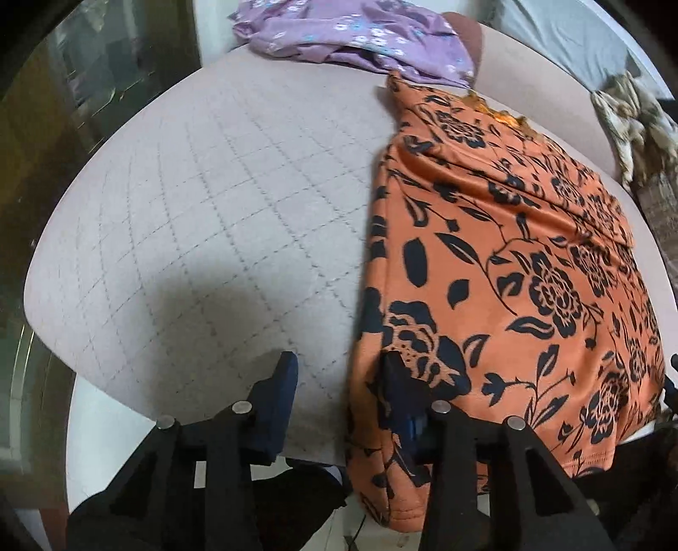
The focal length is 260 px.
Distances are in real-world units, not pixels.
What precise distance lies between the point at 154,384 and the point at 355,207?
0.156 metres

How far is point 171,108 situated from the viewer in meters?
0.231

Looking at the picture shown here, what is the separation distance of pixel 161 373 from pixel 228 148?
7.04 inches

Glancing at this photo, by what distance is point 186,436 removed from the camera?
6.4cm

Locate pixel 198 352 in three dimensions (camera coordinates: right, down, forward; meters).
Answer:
(-0.068, 0.030, 0.113)

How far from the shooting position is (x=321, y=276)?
0.446ft

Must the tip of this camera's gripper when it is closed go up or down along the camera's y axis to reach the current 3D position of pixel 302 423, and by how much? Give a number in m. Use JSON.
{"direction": "down", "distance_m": 0.024}

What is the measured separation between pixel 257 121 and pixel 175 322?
201mm

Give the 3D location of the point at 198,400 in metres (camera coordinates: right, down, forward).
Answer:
(-0.066, 0.051, 0.103)

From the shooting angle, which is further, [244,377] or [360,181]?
[360,181]

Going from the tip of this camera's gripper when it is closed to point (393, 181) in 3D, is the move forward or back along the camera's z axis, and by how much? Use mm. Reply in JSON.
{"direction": "forward", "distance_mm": 29}

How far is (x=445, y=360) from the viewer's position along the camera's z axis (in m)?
0.119

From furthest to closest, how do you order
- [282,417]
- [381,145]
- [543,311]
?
[381,145] > [543,311] > [282,417]

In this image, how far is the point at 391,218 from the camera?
0.477 ft

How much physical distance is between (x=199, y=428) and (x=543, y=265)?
22.8cm

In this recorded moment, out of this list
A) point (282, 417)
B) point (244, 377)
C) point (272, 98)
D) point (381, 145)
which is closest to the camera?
point (282, 417)

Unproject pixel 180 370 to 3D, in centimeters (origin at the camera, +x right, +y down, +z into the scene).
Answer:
(-7.8, 3.9, 10.8)

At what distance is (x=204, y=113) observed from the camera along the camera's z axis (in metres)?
0.215

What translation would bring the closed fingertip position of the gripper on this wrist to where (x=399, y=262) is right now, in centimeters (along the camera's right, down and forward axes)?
(3.2, -5.0, 0.3)

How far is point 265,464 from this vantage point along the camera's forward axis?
6.5 cm

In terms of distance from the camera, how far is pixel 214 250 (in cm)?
13.7

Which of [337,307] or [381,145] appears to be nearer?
[337,307]

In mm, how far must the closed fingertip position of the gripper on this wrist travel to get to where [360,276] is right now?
45

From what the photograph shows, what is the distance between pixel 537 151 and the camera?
226 mm

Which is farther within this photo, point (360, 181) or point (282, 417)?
point (360, 181)

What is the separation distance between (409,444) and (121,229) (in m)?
0.218
